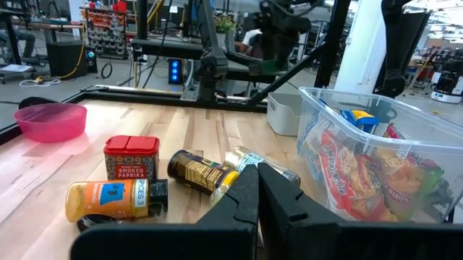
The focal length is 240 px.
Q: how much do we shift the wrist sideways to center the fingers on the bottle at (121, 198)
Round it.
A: Measured left/right from the fingertips, the bottle at (121, 198) sits 6 inches to the left.
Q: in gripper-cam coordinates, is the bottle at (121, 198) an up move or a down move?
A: Pointing the TCP at the bottle at (121, 198) means moving it in the image down.
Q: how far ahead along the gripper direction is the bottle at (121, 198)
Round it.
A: The forward offset of the bottle at (121, 198) from the gripper's fingertips along the approach axis is 5 inches.
